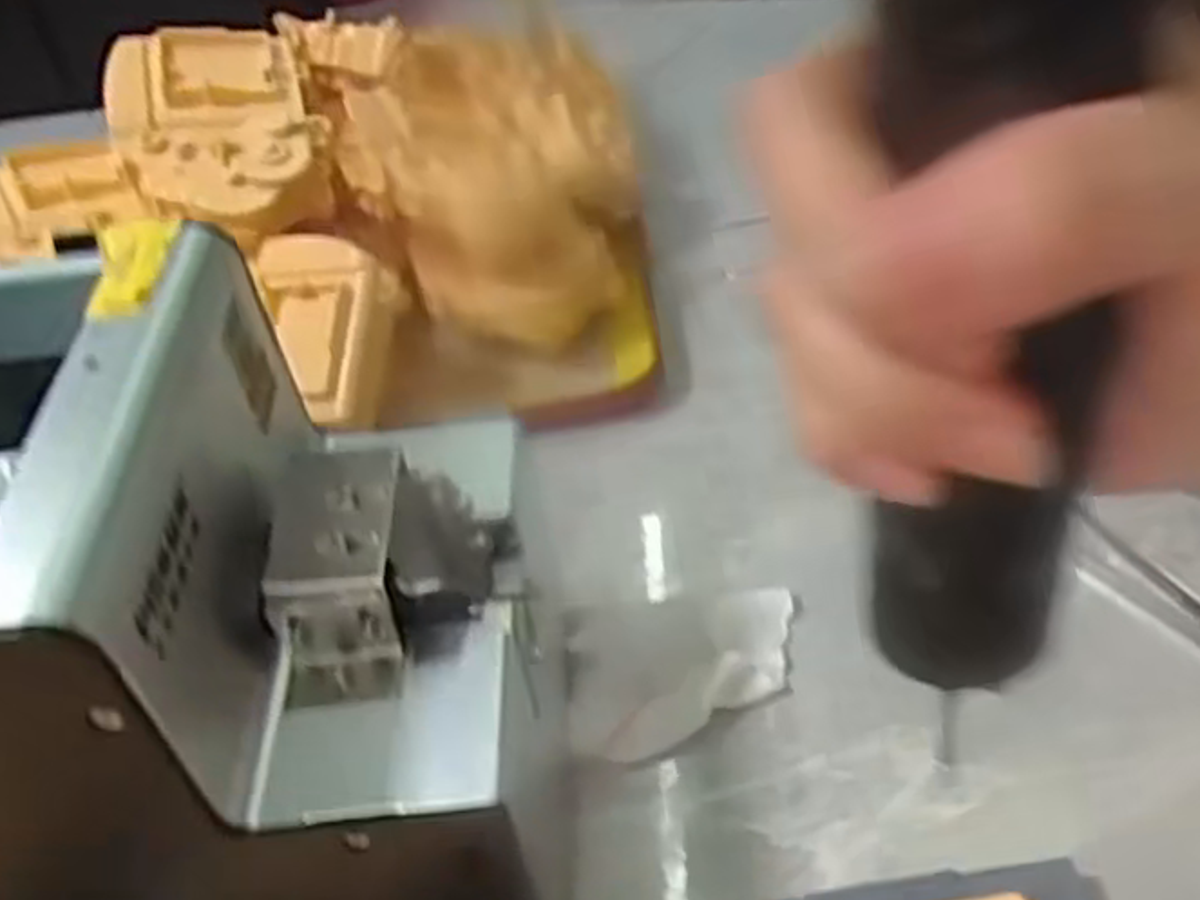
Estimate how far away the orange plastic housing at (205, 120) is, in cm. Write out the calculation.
Endpoints: (107, 132), (329, 132)
Physical size ≈ 8.3 cm
Size in pixels = 329 - 107 = 222 px
Focal length ≈ 1200 px
Depth = focal length × physical size / size in pixels = 1200 × 8.3 / 222 = 44.9 cm
